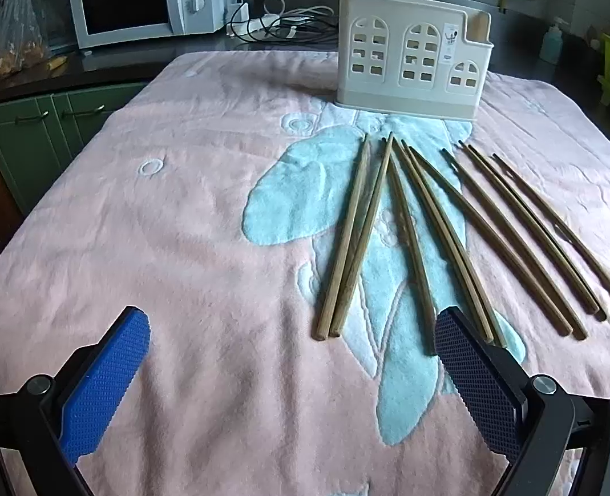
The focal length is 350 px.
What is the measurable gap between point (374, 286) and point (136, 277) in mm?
165

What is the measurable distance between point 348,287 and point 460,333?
0.132 meters

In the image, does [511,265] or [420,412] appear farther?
[511,265]

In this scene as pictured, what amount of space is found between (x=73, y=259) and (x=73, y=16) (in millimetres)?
895

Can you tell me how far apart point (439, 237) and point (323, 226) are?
0.092 meters

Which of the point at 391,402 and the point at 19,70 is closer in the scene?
the point at 391,402

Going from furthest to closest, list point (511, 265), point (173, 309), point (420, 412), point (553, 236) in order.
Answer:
point (553, 236) → point (511, 265) → point (173, 309) → point (420, 412)

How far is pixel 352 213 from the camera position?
0.897 feet

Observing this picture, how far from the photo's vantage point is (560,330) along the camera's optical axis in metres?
0.201

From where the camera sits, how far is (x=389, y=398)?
0.181 m

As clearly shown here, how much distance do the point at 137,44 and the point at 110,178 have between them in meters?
0.695

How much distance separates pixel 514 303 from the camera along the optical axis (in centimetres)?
22.0

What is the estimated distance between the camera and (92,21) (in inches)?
26.72

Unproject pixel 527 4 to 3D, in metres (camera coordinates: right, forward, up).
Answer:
(0.803, 0.824, 0.821)

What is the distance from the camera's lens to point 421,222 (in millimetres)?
275

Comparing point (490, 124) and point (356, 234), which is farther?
point (490, 124)

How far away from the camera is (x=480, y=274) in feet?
0.785

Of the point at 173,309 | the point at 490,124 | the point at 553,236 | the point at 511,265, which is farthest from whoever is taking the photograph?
the point at 490,124

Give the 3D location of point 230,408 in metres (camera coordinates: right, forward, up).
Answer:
(-0.039, 0.173, -0.087)

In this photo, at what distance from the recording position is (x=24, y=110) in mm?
678

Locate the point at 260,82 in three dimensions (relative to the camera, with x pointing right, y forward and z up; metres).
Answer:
(-0.064, 0.464, 0.237)

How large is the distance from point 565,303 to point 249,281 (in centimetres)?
23.7

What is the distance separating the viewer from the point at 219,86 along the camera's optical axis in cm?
45.5
